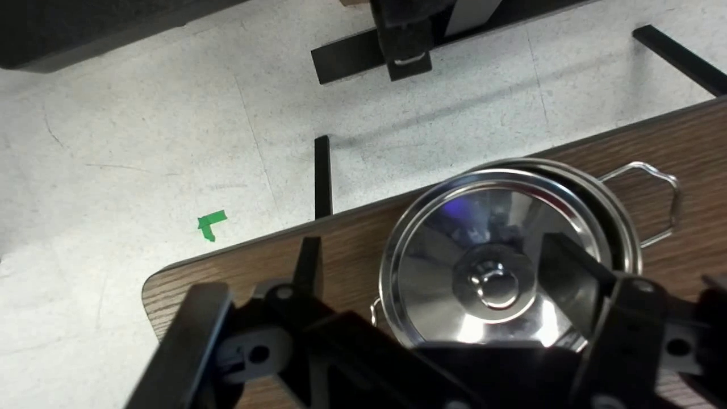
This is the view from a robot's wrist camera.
Quick check: how far is pixel x=634, y=109 from pixel x=585, y=273? Measure in mm. Number only.
823
Quick check: how far is pixel x=500, y=170 from the shiny steel pot seen at x=623, y=227? Measure in mm. Number only.
52
Quick check: how far is pixel x=48, y=199 from pixel x=421, y=275? Measure in mm. Number only.
1152
